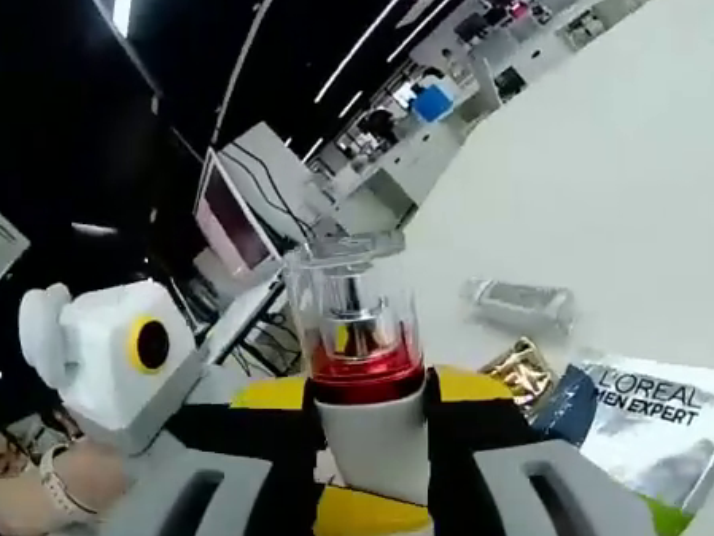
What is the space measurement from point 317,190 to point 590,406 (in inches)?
163.87

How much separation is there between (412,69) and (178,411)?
562.6 centimetres

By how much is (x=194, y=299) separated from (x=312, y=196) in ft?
9.798

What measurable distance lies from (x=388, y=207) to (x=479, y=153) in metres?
3.168

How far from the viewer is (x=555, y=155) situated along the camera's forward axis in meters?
0.374

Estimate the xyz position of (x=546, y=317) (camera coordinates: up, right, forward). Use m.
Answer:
(-0.034, 0.115, 0.181)

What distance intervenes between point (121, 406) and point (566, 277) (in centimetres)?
28.4

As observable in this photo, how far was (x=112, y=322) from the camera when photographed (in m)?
0.107

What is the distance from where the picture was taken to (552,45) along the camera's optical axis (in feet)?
4.908

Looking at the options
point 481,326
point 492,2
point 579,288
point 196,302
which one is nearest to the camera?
point 579,288

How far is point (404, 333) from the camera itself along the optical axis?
101 millimetres

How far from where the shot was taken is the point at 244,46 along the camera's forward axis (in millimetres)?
2770

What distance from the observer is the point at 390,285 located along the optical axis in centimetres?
10.0

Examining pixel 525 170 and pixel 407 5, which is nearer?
pixel 525 170

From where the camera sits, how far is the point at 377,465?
0.102 metres

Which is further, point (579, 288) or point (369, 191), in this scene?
point (369, 191)

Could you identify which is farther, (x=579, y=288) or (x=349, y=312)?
(x=579, y=288)

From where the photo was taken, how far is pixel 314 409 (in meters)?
0.098

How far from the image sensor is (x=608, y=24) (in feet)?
7.827

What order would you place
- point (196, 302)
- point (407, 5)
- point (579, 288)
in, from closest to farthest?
1. point (579, 288)
2. point (196, 302)
3. point (407, 5)

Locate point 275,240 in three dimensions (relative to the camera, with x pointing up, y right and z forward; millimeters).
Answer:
(44, -136, 551)

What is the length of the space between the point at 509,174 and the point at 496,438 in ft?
1.566

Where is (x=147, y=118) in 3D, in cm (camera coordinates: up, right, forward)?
(21.4, -32.6, 40.0)
